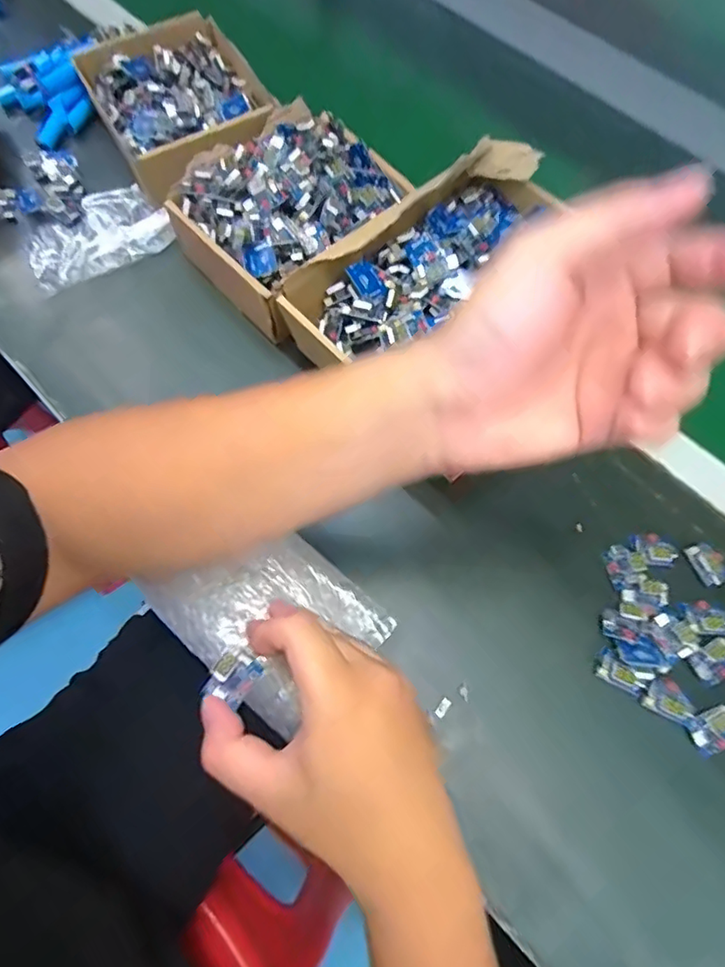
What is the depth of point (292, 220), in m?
0.421
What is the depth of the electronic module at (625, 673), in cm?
35.1
